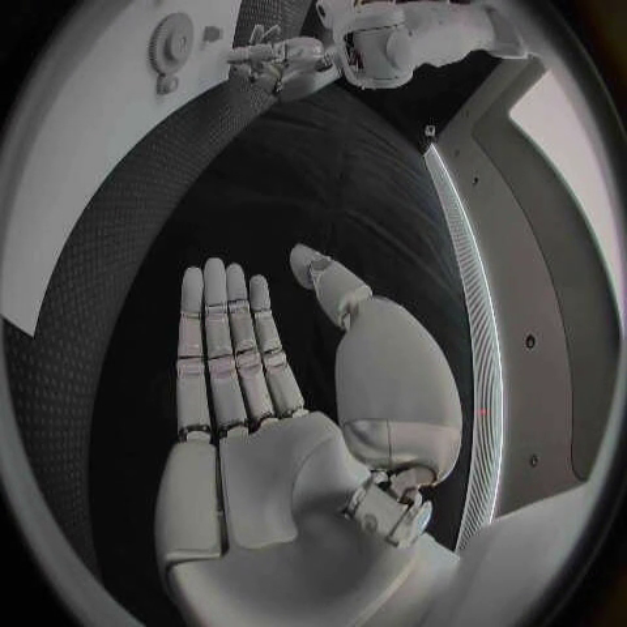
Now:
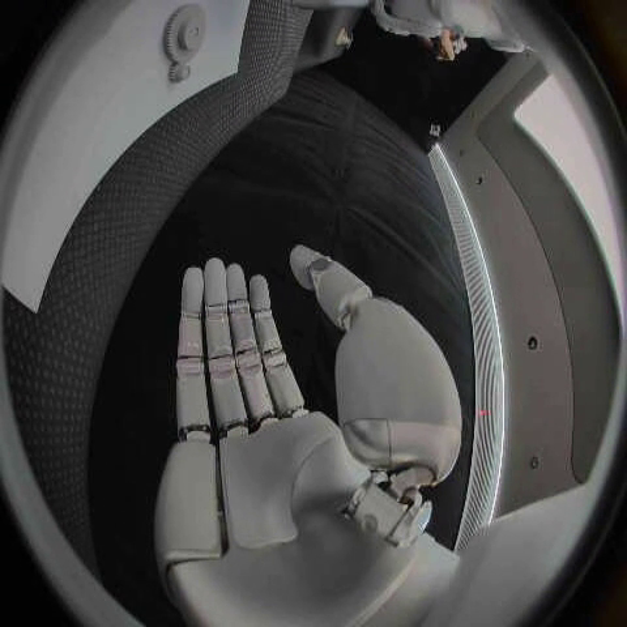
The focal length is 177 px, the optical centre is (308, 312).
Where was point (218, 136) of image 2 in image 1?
[212, 144]
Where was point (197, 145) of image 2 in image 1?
[190, 154]
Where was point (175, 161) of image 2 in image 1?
[168, 171]
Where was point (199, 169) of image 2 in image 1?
[192, 178]
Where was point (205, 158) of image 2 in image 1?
[199, 167]
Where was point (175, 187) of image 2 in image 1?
[168, 198]
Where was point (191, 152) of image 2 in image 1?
[184, 161]
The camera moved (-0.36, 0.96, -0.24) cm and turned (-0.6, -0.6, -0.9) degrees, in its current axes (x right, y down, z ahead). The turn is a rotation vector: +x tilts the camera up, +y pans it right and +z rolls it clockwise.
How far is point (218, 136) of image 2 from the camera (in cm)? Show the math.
Same point in image 1: (212, 144)
Lens distortion: too large to triangulate
Depth by eye ≈ 26.2 cm
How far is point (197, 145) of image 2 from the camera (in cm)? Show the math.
Same point in image 1: (190, 154)
Lens distortion: too large to triangulate
Depth by eye ≈ 21.5 cm
